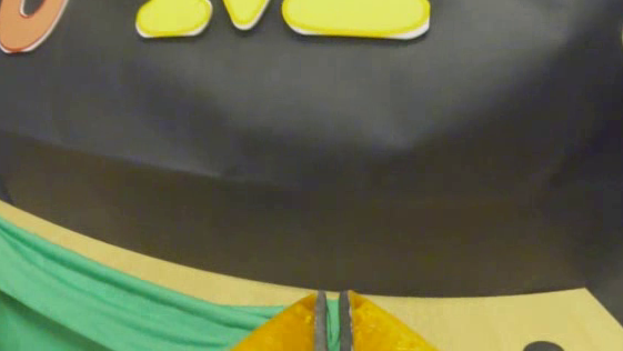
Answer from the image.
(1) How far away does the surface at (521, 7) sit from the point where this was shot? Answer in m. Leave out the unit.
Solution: 0.258
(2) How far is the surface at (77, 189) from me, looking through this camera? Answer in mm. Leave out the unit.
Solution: 456
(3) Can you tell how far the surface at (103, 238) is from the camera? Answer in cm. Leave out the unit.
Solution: 49.6
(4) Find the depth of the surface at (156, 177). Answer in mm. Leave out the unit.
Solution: 411
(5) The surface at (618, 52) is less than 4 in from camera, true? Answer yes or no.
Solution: no
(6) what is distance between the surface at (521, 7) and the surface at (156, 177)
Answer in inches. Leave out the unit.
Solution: 18.1
